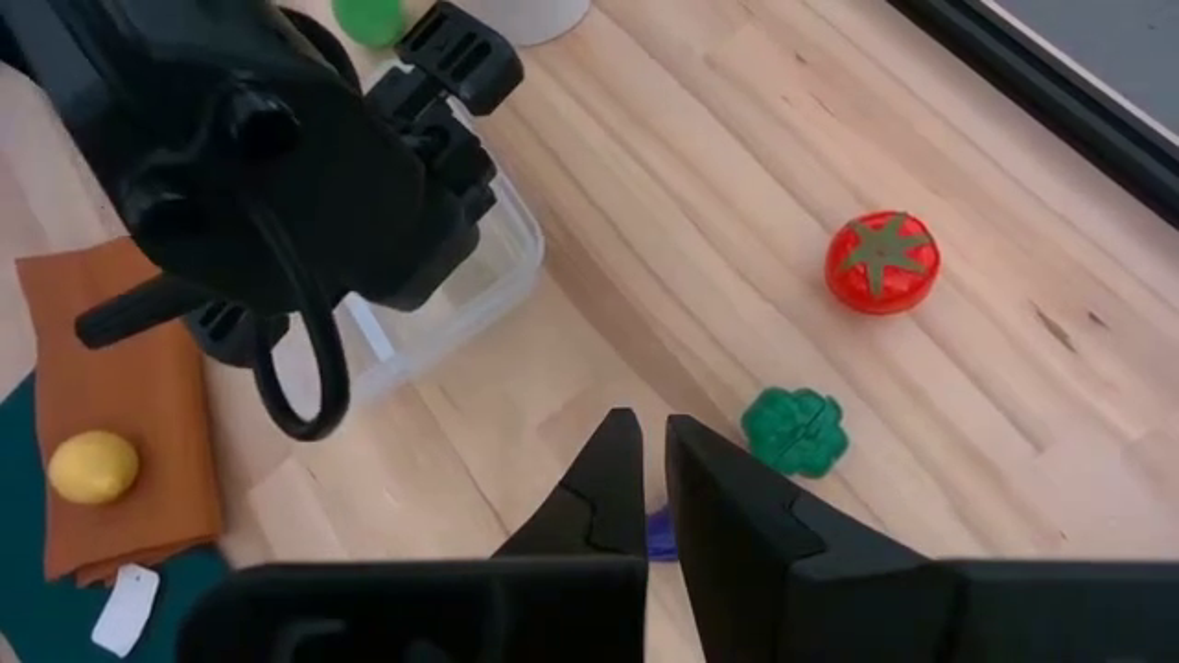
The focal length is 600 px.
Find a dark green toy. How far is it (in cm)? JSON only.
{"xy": [793, 420], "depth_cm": 28.4}
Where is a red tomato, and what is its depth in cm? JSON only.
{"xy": [881, 255], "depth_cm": 29.8}
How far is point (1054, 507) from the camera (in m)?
0.296
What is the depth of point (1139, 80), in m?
1.093
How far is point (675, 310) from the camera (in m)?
0.358
